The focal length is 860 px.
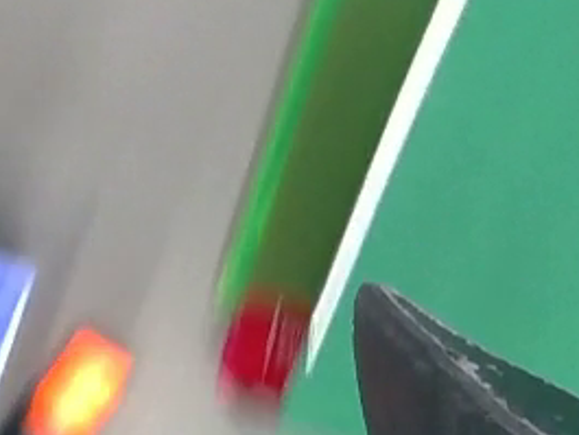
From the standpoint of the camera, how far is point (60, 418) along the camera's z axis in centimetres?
33.1

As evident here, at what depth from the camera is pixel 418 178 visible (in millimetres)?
281

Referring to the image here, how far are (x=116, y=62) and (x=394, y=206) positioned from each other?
138 mm

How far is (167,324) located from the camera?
358 millimetres

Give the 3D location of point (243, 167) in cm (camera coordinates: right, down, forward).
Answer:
(-2.0, -2.2, 36.5)

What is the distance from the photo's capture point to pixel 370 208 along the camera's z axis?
28.2 cm

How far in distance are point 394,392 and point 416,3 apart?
273 mm

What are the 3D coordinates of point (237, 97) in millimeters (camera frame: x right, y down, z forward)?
(-23, -51, 363)

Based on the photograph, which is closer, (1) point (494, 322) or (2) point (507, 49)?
(2) point (507, 49)

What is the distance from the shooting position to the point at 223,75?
0.361 metres

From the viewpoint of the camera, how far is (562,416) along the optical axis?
0.309ft

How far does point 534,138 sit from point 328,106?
0.104m

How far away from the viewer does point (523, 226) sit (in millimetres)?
292

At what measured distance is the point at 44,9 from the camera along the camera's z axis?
0.339m

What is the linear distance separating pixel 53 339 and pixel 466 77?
19.2 centimetres

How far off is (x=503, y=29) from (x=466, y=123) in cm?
3.1

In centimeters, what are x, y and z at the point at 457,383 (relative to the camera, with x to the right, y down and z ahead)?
(1.9, 1.9, 10.2)

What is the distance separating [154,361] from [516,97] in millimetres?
179

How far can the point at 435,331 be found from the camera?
12.2cm

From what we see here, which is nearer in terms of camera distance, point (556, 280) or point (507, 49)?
point (507, 49)
